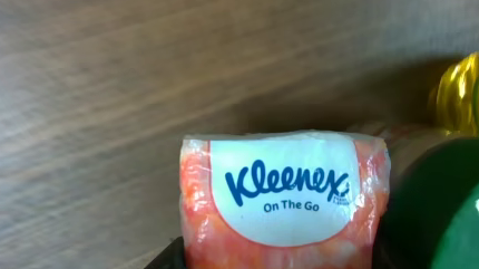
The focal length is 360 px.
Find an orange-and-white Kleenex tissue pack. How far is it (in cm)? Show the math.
Pixel: (285, 192)
Opposite edges: (183, 229), (375, 229)
Size in pixels = 375 − 183 = 192 px
True size ≈ 4.2 cm
Depth = focal length × true size / size in pixels = 360 × 4.2 / 192 = 7.9 cm
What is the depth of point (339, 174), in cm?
7.8
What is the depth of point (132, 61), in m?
0.138
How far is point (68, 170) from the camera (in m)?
0.135
